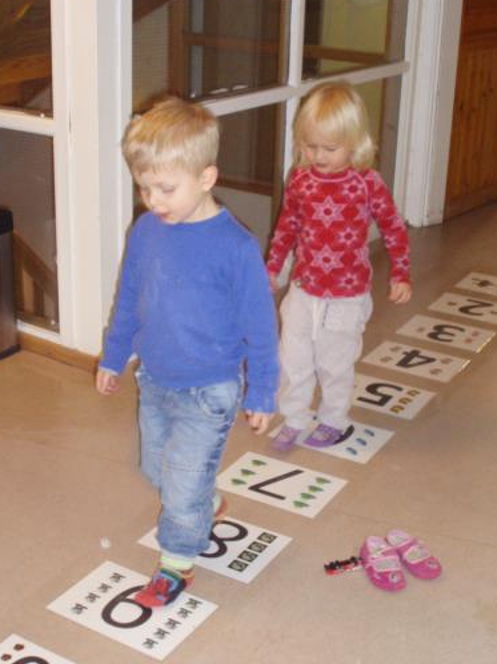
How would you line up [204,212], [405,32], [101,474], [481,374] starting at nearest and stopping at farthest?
1. [204,212]
2. [101,474]
3. [481,374]
4. [405,32]

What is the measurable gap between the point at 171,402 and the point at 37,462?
0.85 meters

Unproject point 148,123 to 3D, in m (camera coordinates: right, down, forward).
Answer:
(-0.20, -0.42, 2.05)

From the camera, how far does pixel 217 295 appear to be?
2.14 metres

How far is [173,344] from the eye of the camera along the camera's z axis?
2.17 meters

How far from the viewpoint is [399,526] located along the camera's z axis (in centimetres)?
268

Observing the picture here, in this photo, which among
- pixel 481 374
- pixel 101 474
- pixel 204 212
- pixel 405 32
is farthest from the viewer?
pixel 405 32

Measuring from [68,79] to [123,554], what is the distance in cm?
156

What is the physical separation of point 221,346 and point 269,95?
2.04 m

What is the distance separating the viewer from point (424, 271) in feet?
15.5

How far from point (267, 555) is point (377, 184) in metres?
1.08

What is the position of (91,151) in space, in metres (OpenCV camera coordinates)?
(-0.51, -0.58, 3.26)

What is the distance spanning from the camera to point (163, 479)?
89.9 inches

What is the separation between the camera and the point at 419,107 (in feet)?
16.9

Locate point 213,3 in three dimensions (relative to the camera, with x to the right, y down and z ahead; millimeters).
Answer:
(-128, -1219, 3758)

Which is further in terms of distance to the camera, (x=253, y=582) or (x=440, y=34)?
(x=440, y=34)

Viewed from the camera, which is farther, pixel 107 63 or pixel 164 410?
pixel 107 63

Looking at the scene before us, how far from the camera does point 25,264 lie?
12.1 ft

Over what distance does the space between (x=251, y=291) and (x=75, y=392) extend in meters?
1.43

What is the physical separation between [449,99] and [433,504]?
121 inches

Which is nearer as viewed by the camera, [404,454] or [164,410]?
[164,410]

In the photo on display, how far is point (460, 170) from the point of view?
18.5 ft

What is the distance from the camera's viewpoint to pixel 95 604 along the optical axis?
2329 mm
